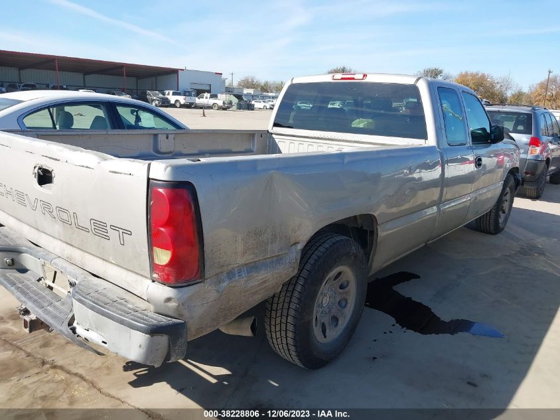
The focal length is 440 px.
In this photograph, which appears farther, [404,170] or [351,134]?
[351,134]

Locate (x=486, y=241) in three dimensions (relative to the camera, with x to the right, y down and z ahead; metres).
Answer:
(2.87, 0.44, 6.12)

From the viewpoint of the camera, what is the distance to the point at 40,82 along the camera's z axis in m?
58.6

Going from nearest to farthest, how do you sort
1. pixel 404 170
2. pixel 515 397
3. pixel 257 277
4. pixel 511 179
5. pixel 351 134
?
1. pixel 257 277
2. pixel 515 397
3. pixel 404 170
4. pixel 351 134
5. pixel 511 179

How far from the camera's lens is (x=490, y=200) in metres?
5.50

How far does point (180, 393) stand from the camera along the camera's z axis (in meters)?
2.77

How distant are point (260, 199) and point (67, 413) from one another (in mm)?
1694

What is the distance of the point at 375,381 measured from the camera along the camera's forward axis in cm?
294

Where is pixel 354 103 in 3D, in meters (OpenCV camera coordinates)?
(0.76, -1.09, 4.49)

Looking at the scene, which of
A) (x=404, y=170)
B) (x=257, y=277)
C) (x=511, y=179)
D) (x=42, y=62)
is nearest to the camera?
(x=257, y=277)

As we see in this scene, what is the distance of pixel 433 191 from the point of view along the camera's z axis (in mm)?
3874

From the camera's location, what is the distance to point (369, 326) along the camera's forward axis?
367 centimetres

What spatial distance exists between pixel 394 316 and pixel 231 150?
246 cm

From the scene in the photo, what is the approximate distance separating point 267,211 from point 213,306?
56 cm

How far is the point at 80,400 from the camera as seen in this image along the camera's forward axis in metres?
2.66

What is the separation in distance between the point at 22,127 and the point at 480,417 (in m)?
5.44

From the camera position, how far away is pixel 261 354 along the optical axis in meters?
3.23

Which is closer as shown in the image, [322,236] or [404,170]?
[322,236]

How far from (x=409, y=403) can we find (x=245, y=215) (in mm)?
1621

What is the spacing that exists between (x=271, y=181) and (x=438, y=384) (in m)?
1.82

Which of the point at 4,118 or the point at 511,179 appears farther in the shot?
the point at 511,179

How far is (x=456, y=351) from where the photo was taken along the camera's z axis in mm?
3349

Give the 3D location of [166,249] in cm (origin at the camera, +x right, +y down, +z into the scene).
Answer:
(-52, 18, 201)
